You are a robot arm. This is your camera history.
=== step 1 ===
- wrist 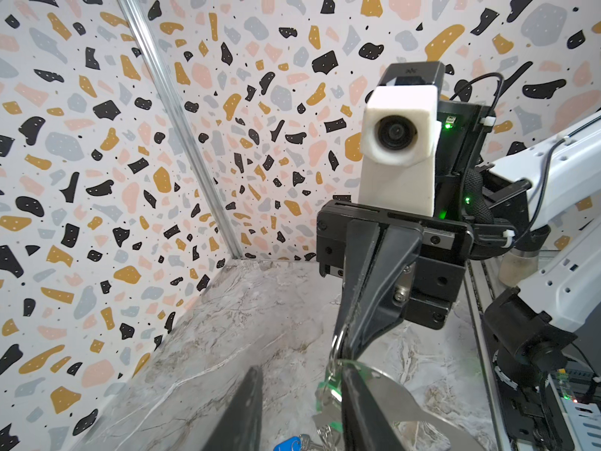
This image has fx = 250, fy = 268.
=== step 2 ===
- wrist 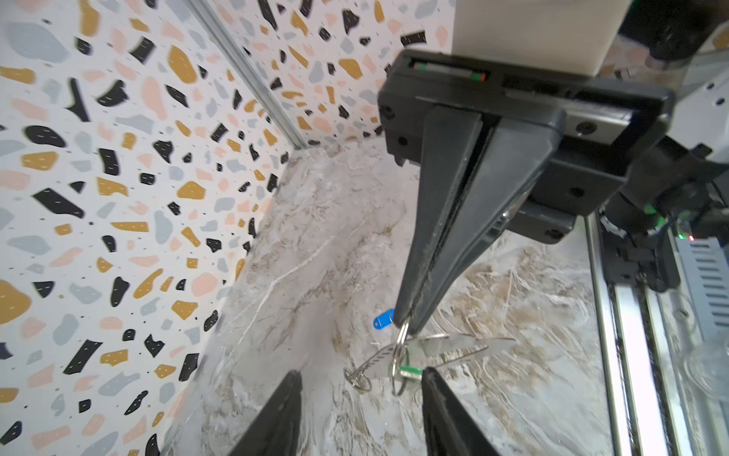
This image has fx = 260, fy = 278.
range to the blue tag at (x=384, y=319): 46 centimeters
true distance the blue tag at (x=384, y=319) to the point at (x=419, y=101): 40 centimeters
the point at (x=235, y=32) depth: 62 centimeters
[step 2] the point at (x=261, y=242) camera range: 70 centimeters
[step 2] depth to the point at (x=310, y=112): 77 centimeters
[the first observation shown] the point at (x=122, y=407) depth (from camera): 53 centimeters
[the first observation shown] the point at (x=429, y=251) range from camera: 17 centimeters
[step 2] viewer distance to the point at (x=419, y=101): 10 centimeters
